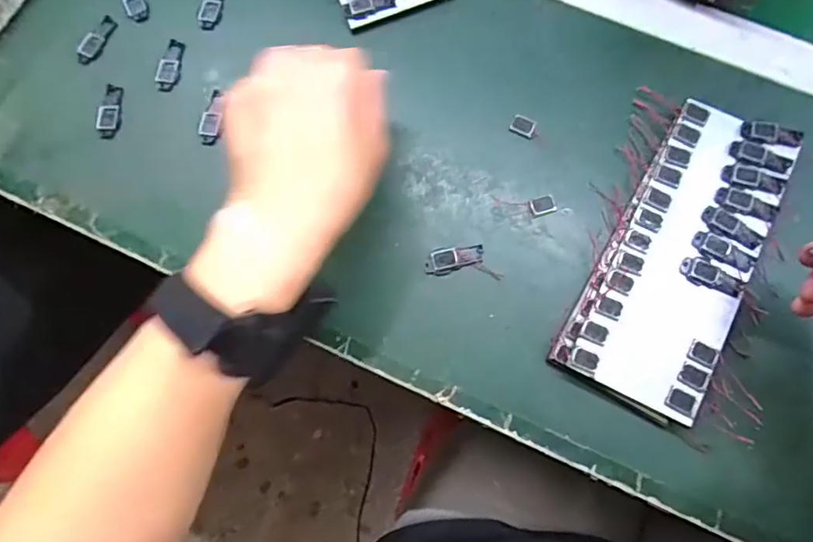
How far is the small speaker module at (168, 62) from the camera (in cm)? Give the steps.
Edges: (176, 40), (164, 91)
Physical size ≈ 3.9 cm
Size in the image = √((176 - 164)² + (91 - 40)²) = 52 px
Focal length ≈ 560 px
Depth = focal length · physical size / size in the image = 560 · 3.9 / 52 = 42.0 cm
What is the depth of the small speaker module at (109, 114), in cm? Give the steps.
Edges: (111, 84), (107, 138)
Physical size ≈ 3.9 cm
Size in the image = √((111 - 107)² + (138 - 84)²) = 54 px
Depth = focal length · physical size / size in the image = 560 · 3.9 / 54 = 40.4 cm
